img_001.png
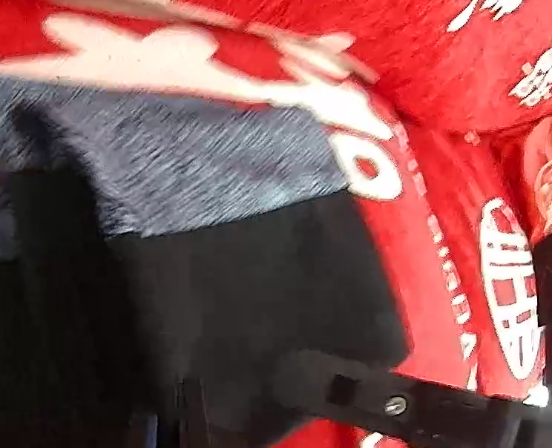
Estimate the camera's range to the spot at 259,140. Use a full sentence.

The distance between the lens and the spot at 259,140 is 9.0 in.

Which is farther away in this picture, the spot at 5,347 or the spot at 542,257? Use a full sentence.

When the spot at 5,347 and the spot at 542,257 are compared by camera distance, the farther is the spot at 542,257.

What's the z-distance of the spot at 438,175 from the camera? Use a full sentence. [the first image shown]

The distance between the lens and the spot at 438,175 is 22.5 in.

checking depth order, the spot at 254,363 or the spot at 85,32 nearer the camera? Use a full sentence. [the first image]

Of the spot at 254,363 and the spot at 85,32, the shallower in depth is the spot at 254,363.

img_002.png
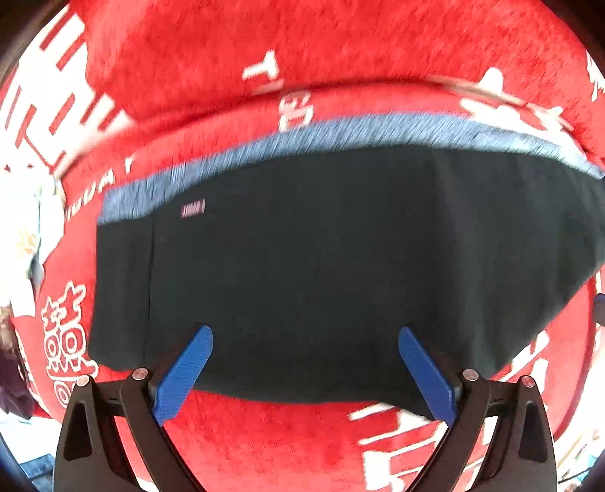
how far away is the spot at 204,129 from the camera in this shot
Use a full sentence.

The spot at 204,129 lies at roughly 8.4 in from the camera.

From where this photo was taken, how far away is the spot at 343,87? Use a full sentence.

The spot at 343,87 appears at a camera distance of 7.9 in.

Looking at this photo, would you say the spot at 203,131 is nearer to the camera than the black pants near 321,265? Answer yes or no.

No.

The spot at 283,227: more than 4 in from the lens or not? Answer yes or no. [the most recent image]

Yes.

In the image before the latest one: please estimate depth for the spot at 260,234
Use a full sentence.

By my estimate, the spot at 260,234 is 8.1 in from the camera.

